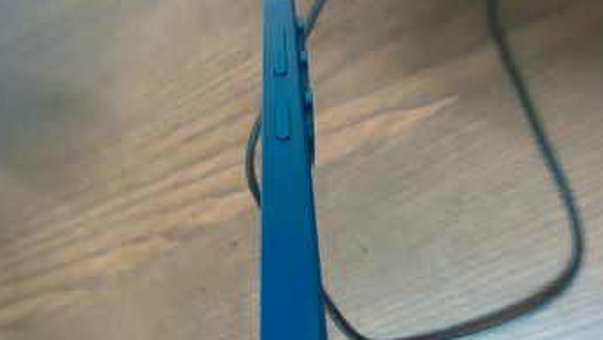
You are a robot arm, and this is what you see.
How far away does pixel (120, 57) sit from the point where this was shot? 42.0 cm.
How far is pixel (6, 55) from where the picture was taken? 46.7 cm.
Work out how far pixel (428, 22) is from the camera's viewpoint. 33.7 cm.
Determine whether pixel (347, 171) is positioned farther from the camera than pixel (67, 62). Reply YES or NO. NO.
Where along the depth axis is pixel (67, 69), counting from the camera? 43.9 cm.
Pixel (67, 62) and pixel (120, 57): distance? 5.1 cm.
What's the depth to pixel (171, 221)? 38.4 cm.
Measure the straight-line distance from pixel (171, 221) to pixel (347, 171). 12.7 cm.
